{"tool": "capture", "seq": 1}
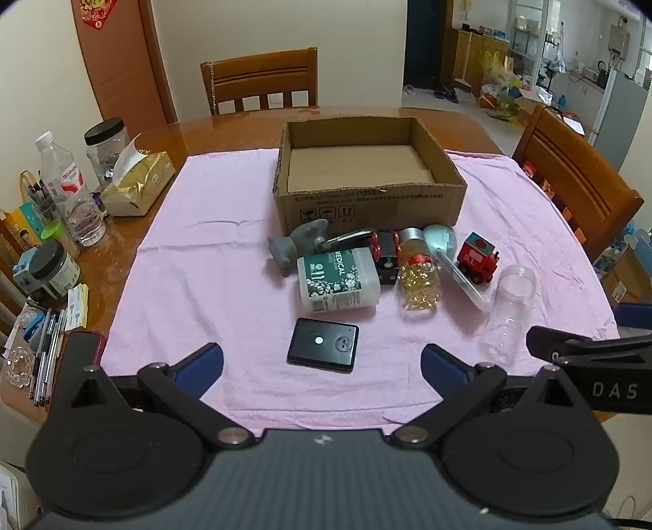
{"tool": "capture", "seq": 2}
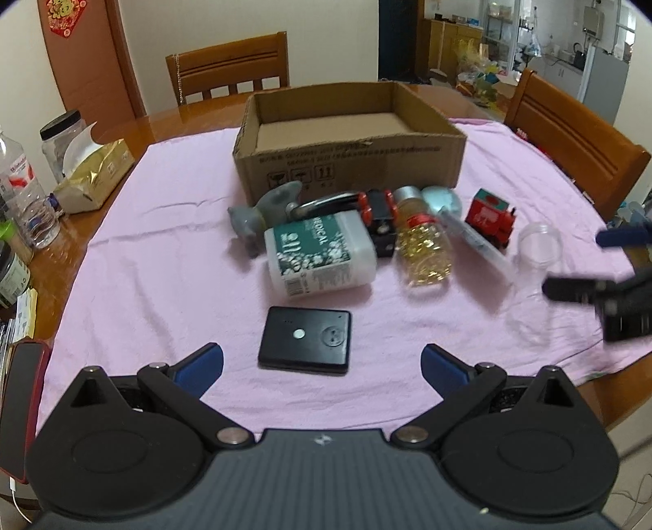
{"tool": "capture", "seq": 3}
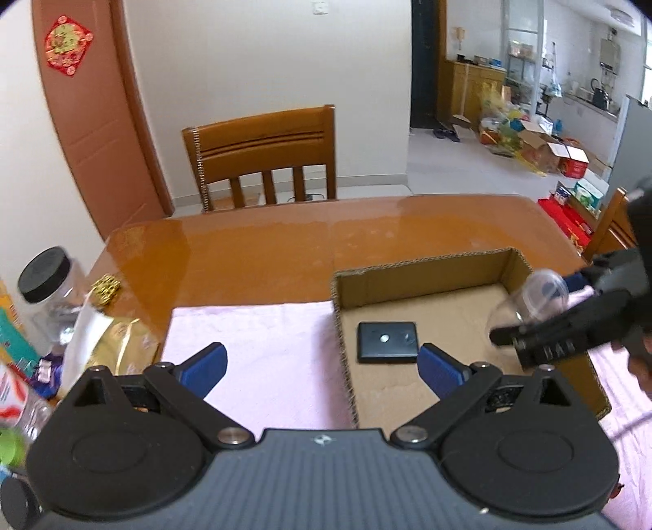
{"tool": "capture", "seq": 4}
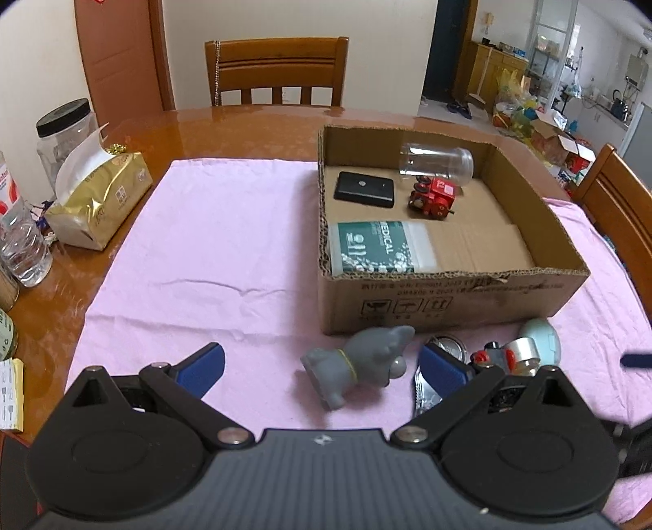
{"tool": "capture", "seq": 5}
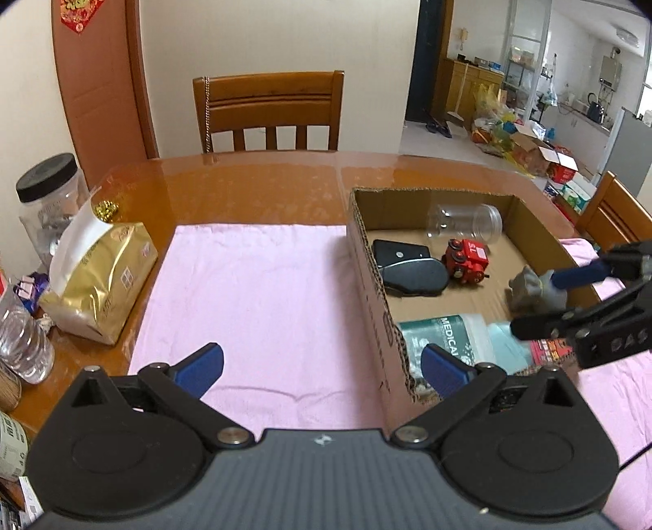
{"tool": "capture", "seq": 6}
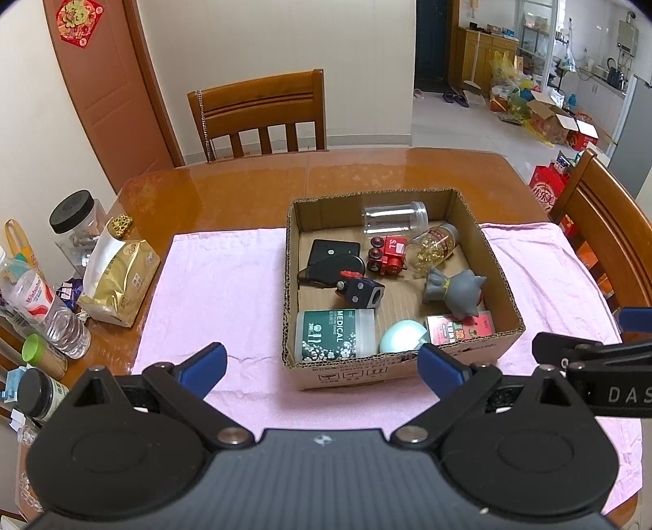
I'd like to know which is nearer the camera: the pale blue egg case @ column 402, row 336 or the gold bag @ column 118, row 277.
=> The pale blue egg case.
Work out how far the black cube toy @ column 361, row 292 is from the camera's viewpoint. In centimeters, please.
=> Close to 32.4 centimetres.
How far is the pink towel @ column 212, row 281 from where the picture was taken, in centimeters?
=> The depth is 43.0 centimetres.
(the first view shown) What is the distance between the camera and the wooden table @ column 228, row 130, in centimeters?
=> Around 65.3 centimetres.
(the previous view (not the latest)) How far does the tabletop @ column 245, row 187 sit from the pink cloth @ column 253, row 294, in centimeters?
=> Around 21.8 centimetres, point to point.
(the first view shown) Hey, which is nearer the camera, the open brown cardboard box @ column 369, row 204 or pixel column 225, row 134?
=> That would be the open brown cardboard box @ column 369, row 204.
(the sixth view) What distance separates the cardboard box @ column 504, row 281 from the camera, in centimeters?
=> About 30.4 centimetres from the camera.
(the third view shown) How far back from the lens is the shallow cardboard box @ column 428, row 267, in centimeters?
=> Roughly 34.4 centimetres from the viewpoint.
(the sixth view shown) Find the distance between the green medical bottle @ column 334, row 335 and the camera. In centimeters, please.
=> 30.6 centimetres.
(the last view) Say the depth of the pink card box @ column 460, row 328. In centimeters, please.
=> Depth: 33.0 centimetres.
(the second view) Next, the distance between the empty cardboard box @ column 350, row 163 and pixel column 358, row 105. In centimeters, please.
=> Around 25.2 centimetres.
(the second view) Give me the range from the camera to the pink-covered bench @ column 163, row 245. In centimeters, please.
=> That's 30.6 centimetres.
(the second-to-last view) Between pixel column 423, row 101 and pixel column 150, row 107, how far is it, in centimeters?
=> roughly 324.0 centimetres
